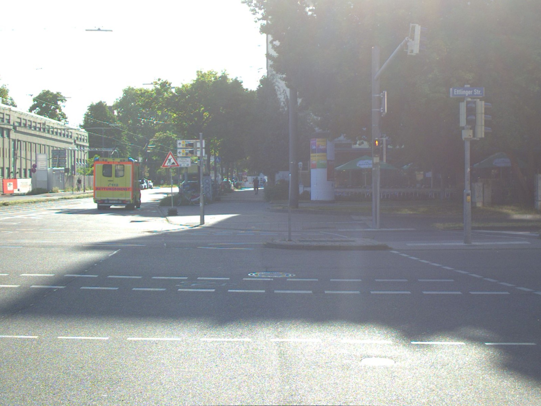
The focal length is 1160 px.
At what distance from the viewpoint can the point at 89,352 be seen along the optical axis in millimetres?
10547

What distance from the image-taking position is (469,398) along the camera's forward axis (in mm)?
8586

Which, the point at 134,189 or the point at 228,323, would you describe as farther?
the point at 134,189

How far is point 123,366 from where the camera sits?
9902mm

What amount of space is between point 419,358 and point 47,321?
14.7 ft

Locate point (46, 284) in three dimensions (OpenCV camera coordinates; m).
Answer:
(-3.28, 1.18, 16.99)

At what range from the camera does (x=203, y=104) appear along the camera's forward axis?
77.6 meters

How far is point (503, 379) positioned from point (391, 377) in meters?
0.92

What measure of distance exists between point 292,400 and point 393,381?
1244mm

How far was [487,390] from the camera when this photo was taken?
912 cm

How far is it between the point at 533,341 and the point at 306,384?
3.64m

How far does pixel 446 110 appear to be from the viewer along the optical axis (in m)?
44.4

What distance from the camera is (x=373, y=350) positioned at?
36.2 ft

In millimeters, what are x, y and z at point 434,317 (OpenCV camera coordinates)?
(1947, 1347, 13733)

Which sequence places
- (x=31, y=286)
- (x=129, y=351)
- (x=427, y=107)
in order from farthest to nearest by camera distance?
(x=427, y=107)
(x=31, y=286)
(x=129, y=351)

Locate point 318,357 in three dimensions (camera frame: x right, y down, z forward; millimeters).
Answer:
(433, 1395, 10513)

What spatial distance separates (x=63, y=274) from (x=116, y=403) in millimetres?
10495

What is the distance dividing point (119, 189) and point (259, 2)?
1432cm

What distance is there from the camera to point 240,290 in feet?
54.2

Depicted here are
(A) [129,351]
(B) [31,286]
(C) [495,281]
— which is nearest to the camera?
(A) [129,351]

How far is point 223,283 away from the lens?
1762 centimetres

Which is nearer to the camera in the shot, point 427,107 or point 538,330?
point 538,330

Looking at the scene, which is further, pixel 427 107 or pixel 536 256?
pixel 427 107
